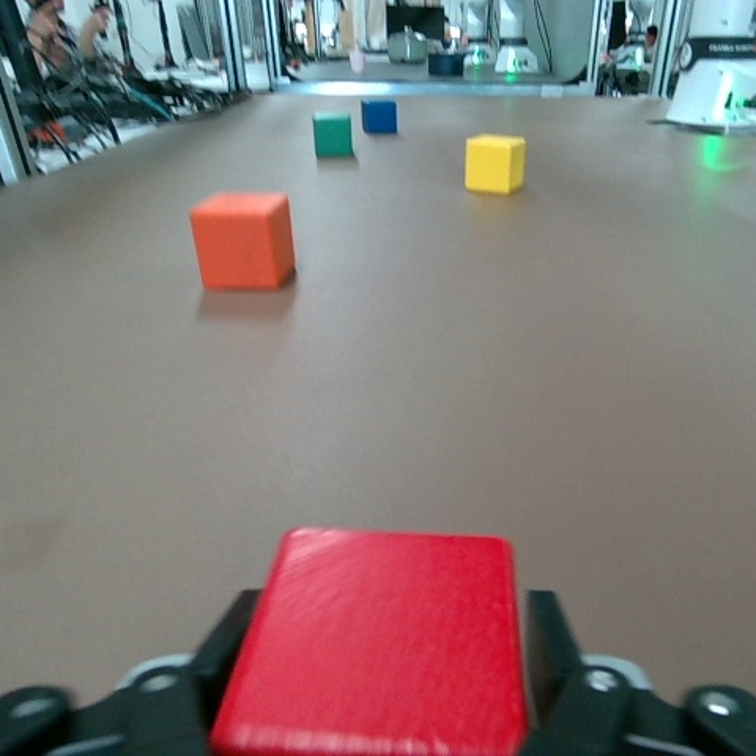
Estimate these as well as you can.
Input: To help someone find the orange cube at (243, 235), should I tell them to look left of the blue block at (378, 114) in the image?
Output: yes
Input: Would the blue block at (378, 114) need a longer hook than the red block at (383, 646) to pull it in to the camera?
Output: yes
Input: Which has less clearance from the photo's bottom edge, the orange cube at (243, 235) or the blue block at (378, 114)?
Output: the orange cube
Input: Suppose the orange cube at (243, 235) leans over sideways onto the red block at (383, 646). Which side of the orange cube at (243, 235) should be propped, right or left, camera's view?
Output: right
